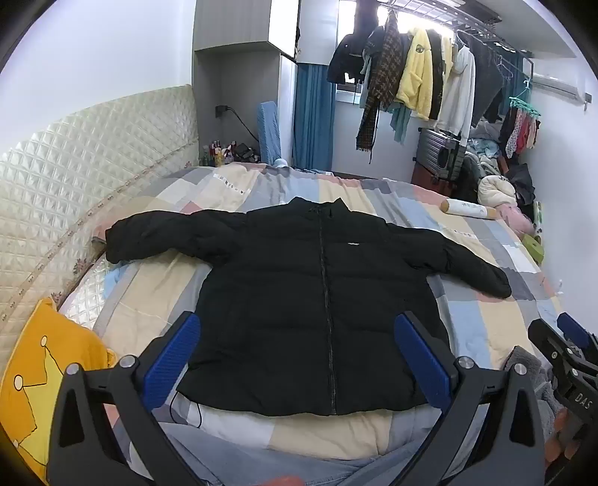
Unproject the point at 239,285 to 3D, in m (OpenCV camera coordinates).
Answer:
(-0.128, 0.090, 0.506)

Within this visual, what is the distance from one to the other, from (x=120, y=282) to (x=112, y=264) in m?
0.140

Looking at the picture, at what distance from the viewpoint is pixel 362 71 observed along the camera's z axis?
1.350 meters

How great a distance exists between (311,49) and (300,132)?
34.79 inches

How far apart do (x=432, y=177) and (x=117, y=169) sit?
7.588 ft

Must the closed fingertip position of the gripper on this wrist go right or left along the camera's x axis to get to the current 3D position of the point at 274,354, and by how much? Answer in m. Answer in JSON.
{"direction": "left", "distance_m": 0.036}

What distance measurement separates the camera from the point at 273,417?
32.0cm

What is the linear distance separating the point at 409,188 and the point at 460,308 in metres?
0.755

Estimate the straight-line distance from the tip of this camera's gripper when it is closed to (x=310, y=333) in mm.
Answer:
297

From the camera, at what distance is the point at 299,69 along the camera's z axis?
5.550 feet

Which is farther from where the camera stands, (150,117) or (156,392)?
(150,117)

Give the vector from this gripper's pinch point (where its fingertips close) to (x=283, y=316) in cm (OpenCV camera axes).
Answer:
(-2.3, 10.3, 30.3)

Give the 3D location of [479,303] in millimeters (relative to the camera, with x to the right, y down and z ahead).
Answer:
(557, 172, 512)

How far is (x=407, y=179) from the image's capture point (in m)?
2.359

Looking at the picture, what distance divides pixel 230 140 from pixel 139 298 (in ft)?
4.604

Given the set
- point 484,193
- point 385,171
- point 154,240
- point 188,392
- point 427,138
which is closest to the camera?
point 188,392

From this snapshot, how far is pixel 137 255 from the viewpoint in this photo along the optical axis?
1.706 feet

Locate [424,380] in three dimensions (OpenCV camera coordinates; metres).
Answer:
(0.052, 0.054, 0.070)

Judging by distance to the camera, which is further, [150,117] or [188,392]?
[150,117]

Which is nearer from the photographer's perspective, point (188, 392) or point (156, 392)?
point (156, 392)

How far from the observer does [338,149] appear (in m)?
2.279

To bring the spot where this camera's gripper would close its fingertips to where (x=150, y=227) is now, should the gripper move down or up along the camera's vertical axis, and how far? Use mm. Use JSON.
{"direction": "up", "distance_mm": 87}

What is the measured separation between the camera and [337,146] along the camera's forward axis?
2257mm

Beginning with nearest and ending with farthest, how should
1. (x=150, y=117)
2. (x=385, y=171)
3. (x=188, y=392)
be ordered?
(x=188, y=392) < (x=150, y=117) < (x=385, y=171)

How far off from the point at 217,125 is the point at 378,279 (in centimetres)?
149.4

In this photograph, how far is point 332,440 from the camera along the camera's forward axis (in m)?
0.288

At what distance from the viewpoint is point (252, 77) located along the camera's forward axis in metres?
1.227
